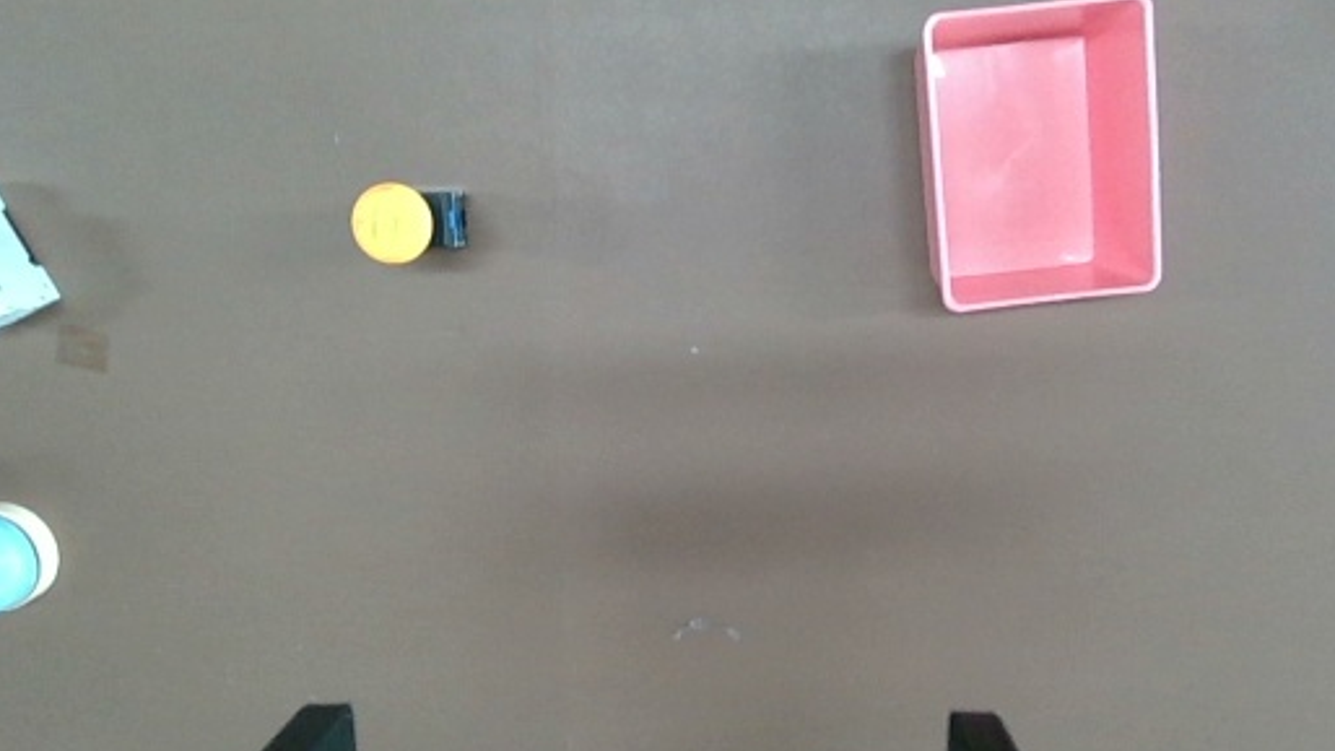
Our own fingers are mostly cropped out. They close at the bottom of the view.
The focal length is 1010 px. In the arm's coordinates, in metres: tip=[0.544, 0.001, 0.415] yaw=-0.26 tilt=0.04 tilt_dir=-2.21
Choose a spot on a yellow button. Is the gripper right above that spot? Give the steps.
Yellow button: pixel (390, 211)
Where the gripper would land: (713, 362)
Offset right in the image ~ -0.151 m
Offset up in the image ~ 0.087 m
Image right, in the arm's axes = (cos(yaw), sin(yaw)) = (cos(-0.26), sin(-0.26)) = (0.966, -0.257)
Image up, in the arm's axes = (-sin(yaw), cos(yaw)) = (0.257, 0.966)
Move = offset right * image right + offset up * image up = -0.151 * (0.966, -0.257) + 0.087 * (0.257, 0.966) = (-0.124, 0.123) m
Goal = tip + move = (0.544, 0.001) + (-0.124, 0.123) = (0.420, 0.124) m
Distance to move = sqrt((-0.124)**2 + 0.123**2) = 0.175 m
Lined up (within 0.02 m)? 0.175 >= 0.02, so no
